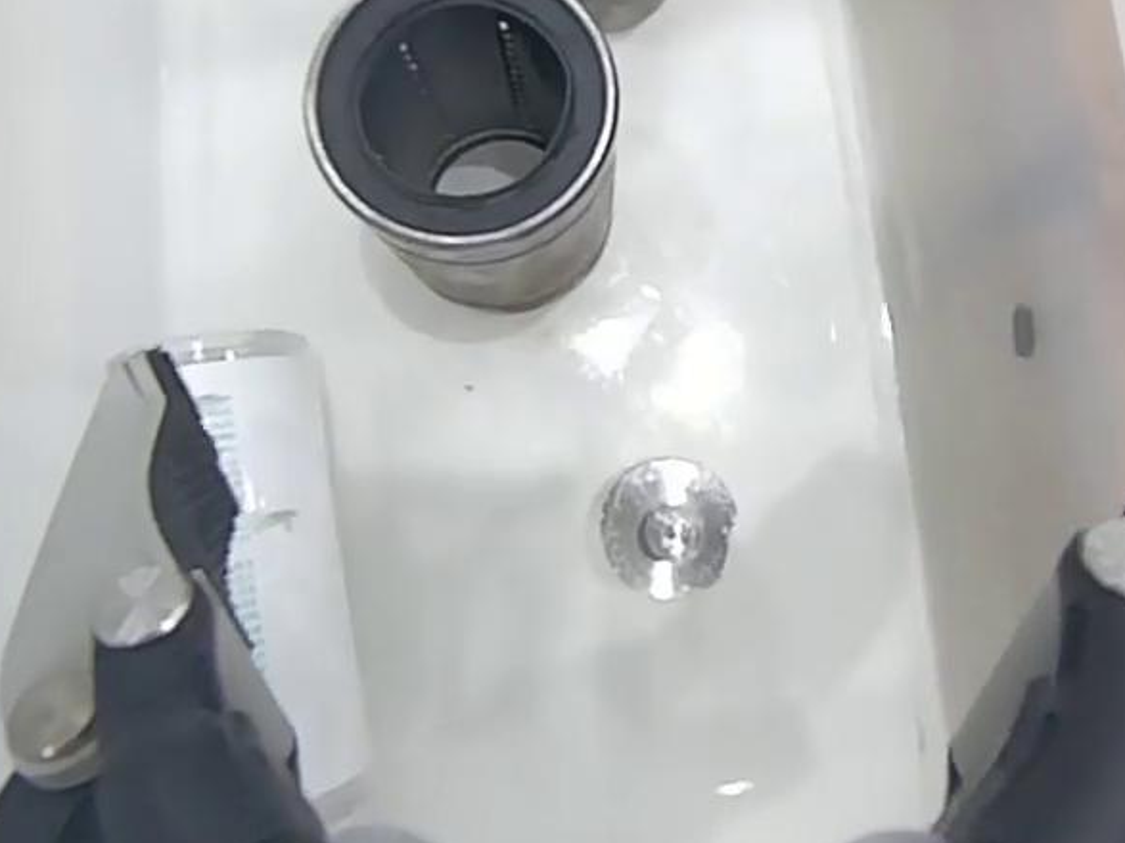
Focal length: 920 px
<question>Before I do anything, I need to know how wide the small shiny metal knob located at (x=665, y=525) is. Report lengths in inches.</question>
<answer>approximately 1.2 inches</answer>
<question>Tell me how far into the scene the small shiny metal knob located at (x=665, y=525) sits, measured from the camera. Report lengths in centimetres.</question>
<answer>approximately 20.8 centimetres</answer>
